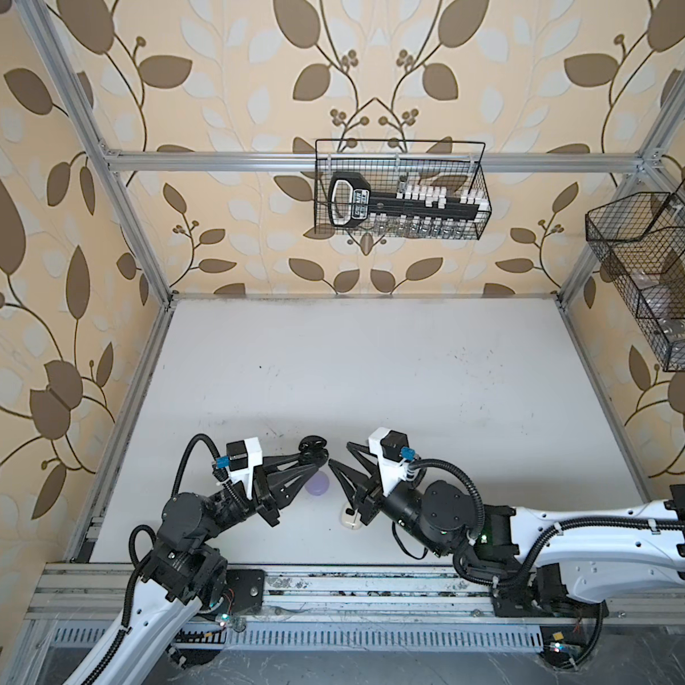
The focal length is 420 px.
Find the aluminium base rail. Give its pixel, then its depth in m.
(398, 595), 0.761 m
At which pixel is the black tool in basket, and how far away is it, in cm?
(351, 202), 85.1 cm
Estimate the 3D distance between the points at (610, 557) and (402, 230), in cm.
65.6
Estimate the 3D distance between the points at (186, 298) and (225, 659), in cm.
89.1
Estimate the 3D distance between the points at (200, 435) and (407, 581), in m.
0.468
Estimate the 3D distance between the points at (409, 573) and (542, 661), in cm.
24.1
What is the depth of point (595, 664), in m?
0.687
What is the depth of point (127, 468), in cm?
91.9
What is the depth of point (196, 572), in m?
0.590
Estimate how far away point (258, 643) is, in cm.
71.0
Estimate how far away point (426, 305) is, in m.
1.214
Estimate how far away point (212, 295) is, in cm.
125.2
